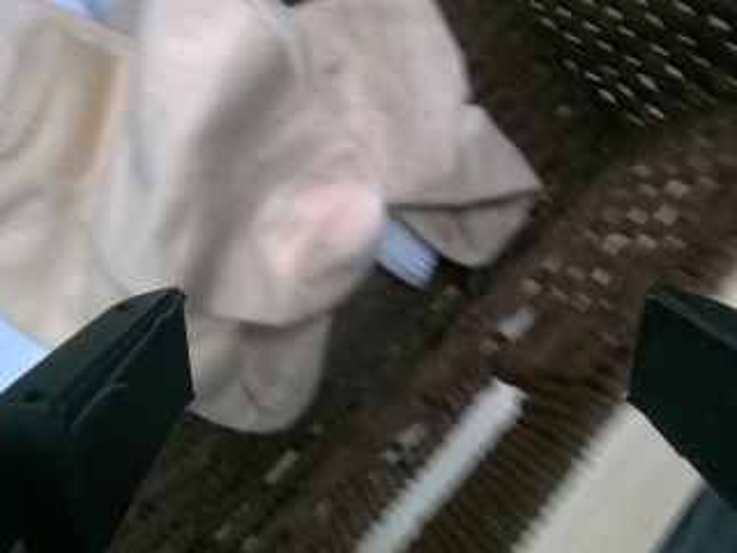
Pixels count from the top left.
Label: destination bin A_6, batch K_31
**Question:** Quick one: depth of the beige cloth @ (x=217, y=173)? Report lengths in centimeters.
**Answer:** 16.6

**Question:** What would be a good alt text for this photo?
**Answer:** A blurry close-up of crumpled beige fabric on dark brown woven material, seen between two dark gripper fingers.

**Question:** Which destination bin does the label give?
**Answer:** A_6

**Question:** What is the depth value of the point at (x=551, y=88)? Report lengths in centimeters.
**Answer:** 23.9

**Question:** Check if the point at (x=418, y=208) is closer to camera than the point at (x=576, y=503).
**Answer:** Yes

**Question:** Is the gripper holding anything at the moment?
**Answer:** No, its two fingers are apart with nothing held between them.

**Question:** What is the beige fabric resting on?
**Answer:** It is resting on a dark brown woven surface.

**Question:** What's the distance from my viewpoint to the point at (x=254, y=482)? Report lengths in centimeters.
**Answer:** 19.0

